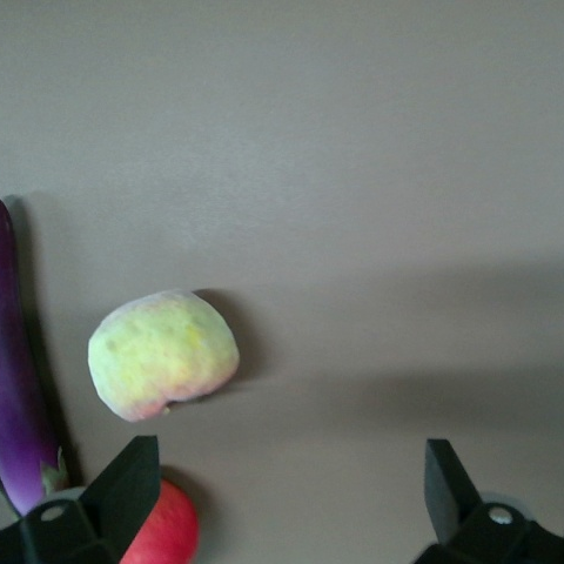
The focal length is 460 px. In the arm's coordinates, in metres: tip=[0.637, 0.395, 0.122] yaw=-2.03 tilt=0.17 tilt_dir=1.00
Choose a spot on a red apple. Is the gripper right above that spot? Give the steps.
Red apple: at (165, 539)
Where the gripper would land: (340, 359)
Offset right in the image ~ -0.100 m
Offset up in the image ~ -0.101 m
Image right, in the arm's axes = (cos(yaw), sin(yaw)) = (cos(-2.03), sin(-2.03)) = (-0.443, -0.896)
Image up, in the arm's axes = (-sin(yaw), cos(yaw)) = (0.896, -0.443)
Move = offset right * image right + offset up * image up = -0.100 * (-0.443, -0.896) + (-0.101) * (0.896, -0.443) = (-0.046, 0.134) m
Goal = tip + move = (0.637, 0.395) + (-0.046, 0.134) = (0.591, 0.529) m
Distance to move = sqrt((-0.046)**2 + 0.134**2) = 0.142 m
Lined up (within 0.02 m)? 0.142 >= 0.02, so no
